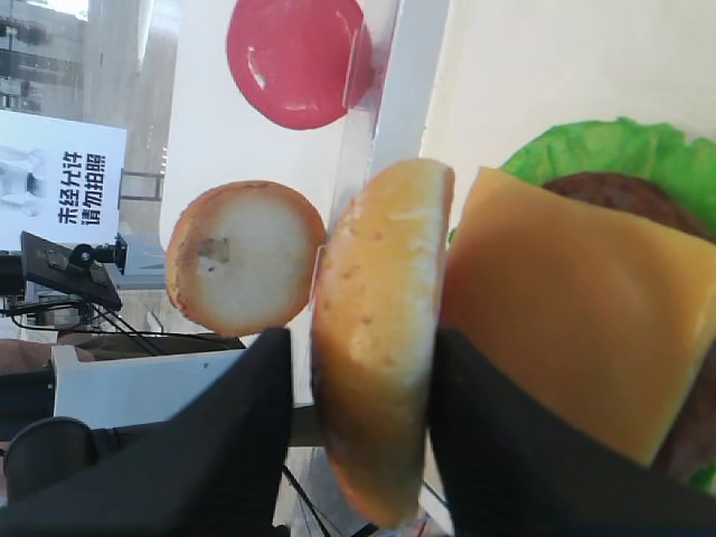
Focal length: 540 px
Question: Find the depth of pixel x=442, y=512. Give it in centimeters.
Answer: 26.7

Question: I'd like the distance from the camera to pixel x=342, y=324. Give it in centimeters.
Answer: 10.6

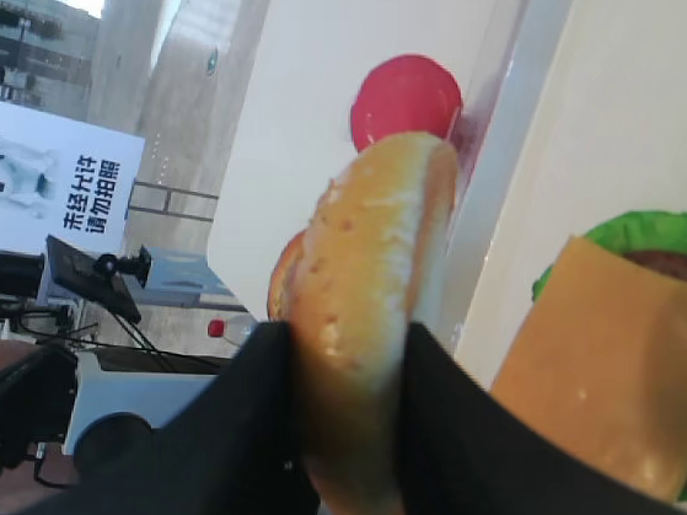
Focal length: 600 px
Question: Find the depth of pixel x=467, y=380. Give it in centimeters.
Answer: 9.4

Question: I'd like the distance from the camera to pixel x=596, y=406. Give it in centimeters.
Answer: 22.7

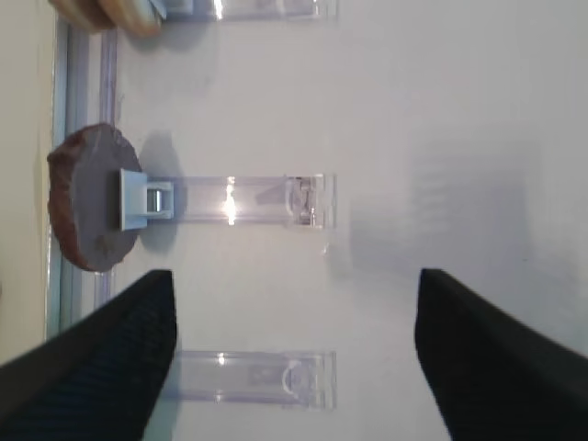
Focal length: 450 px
Question: Find the depth of pixel x=263, y=377. Give it in centimeters.
Answer: 32.6

Question: I'd like the distance from the camera to pixel x=335, y=378. Give it in centimeters.
Answer: 32.1

